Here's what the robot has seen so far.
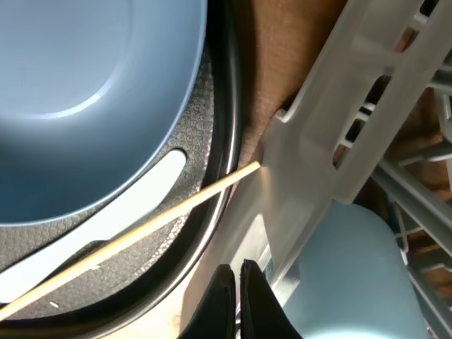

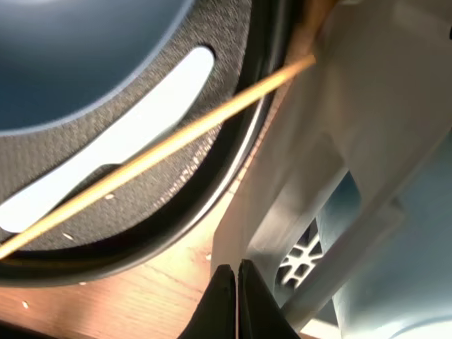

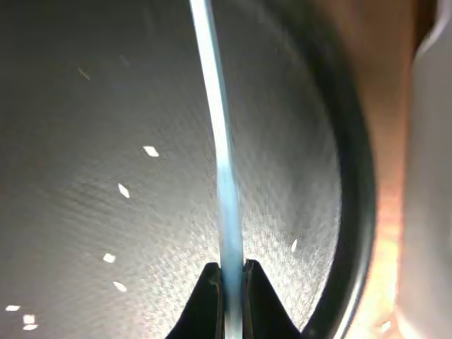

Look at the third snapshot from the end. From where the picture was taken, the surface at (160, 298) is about 209 mm away.
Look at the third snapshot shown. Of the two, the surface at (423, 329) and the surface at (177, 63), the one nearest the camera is the surface at (423, 329).
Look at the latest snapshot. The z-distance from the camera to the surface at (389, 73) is 184 mm.
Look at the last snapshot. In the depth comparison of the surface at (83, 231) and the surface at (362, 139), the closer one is the surface at (362, 139).
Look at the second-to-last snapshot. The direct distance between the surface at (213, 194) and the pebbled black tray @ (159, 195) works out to 40 mm.
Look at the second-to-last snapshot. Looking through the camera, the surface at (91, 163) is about 179 mm away.
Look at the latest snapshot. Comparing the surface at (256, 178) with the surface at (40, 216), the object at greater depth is the surface at (40, 216).
